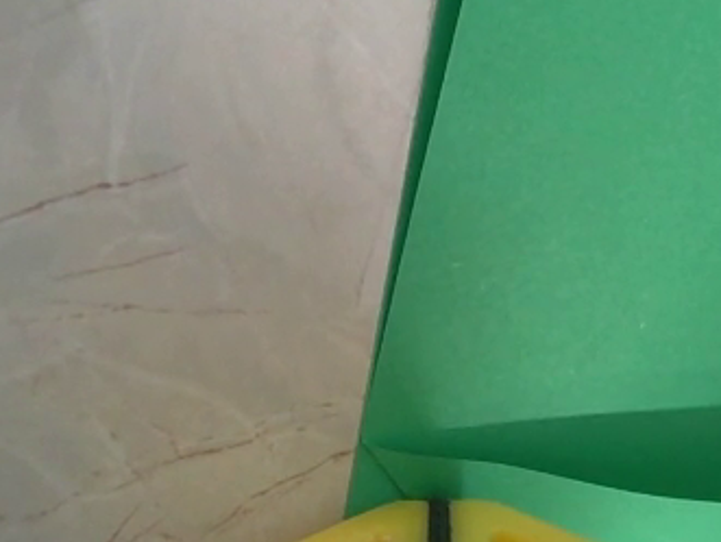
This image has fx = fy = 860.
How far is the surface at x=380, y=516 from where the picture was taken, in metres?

approx. 0.085 metres

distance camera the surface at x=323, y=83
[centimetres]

approx. 7.3 centimetres

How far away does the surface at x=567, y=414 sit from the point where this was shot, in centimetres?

approx. 9.8 centimetres

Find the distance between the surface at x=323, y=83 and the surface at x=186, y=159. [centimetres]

approx. 1.3 centimetres

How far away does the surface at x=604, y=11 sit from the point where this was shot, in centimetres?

approx. 8.3 centimetres

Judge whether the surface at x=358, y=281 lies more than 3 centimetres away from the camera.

yep

